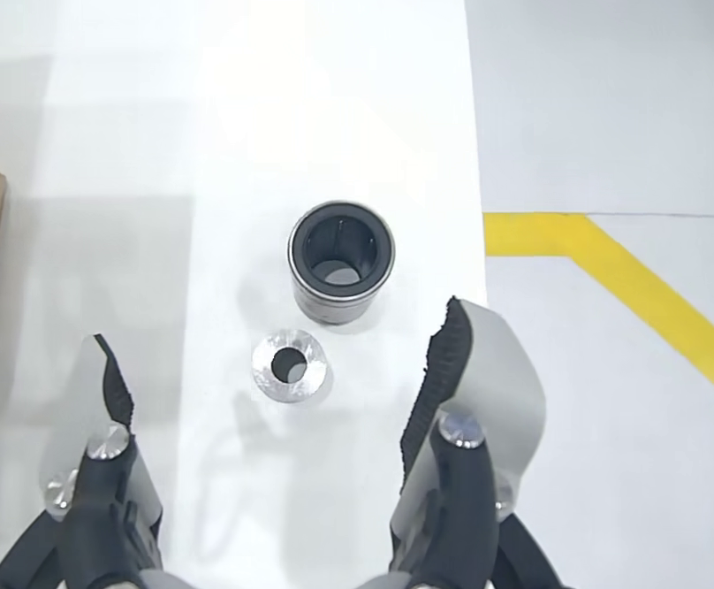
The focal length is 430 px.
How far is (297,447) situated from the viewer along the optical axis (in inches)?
9.68

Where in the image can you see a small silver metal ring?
(289,368)

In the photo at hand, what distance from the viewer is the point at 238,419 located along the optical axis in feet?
0.809

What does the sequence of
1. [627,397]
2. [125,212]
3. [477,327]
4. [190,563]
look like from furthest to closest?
[627,397] > [125,212] > [190,563] > [477,327]

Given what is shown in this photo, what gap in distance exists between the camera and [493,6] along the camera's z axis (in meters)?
1.117

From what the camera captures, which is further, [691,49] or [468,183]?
[691,49]

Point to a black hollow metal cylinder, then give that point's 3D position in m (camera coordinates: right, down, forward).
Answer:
(343, 256), at (-0.010, -0.022, 0.260)

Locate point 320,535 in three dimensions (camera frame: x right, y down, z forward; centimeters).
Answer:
(-2.2, 14.1, 23.5)

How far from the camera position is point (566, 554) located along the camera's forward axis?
79.9 cm

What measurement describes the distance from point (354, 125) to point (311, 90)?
40mm

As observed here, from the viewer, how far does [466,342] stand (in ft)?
0.317

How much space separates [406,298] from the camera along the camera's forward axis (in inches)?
10.67

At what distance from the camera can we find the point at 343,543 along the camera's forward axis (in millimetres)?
235

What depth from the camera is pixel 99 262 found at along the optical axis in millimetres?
261

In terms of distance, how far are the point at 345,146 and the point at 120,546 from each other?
0.271 meters

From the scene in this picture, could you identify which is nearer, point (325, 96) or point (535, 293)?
point (325, 96)

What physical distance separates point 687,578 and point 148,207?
1114 mm

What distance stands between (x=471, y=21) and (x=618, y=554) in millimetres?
1216

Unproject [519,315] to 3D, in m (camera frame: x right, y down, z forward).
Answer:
(0.326, 0.045, 0.914)
